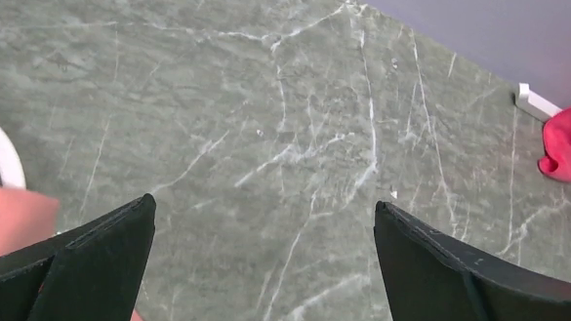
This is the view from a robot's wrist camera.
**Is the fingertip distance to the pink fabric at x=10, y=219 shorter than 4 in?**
Nope.

